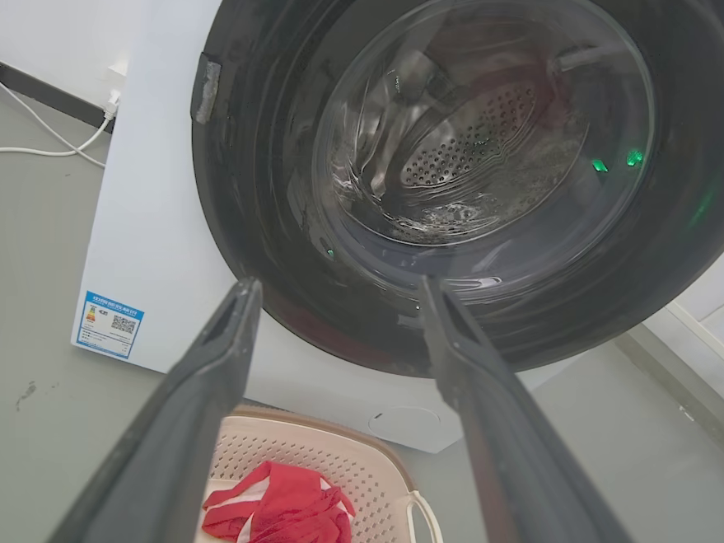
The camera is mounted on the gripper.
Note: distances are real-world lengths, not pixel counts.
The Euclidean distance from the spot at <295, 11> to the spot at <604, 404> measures one hundred forty-three centimetres.
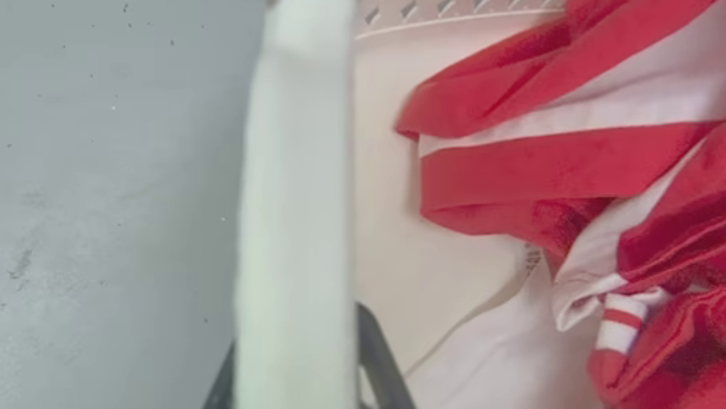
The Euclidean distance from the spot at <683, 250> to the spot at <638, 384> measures four centimetres.
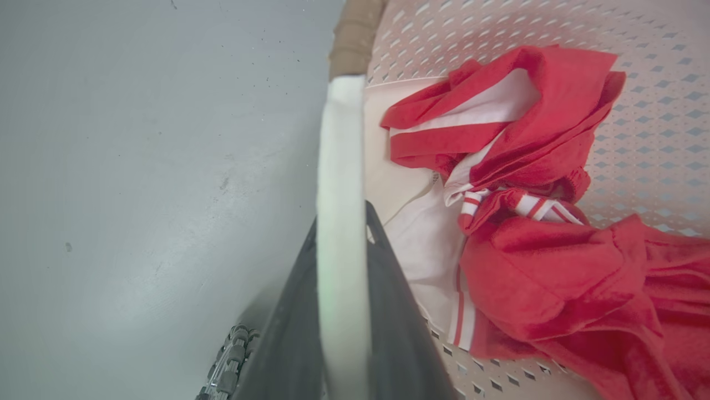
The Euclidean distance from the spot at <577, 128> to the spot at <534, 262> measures ten centimetres.
